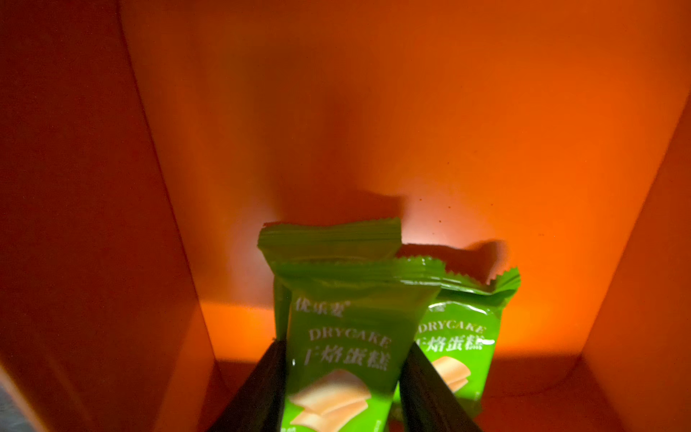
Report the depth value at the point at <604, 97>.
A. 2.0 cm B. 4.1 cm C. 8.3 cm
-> C
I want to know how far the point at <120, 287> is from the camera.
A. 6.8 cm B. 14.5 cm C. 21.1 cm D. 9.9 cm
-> A
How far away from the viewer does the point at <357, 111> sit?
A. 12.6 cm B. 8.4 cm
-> B
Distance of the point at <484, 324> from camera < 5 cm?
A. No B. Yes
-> A
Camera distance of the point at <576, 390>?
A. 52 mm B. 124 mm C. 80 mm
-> B
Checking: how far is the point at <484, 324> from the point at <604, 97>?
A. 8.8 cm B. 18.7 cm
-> A
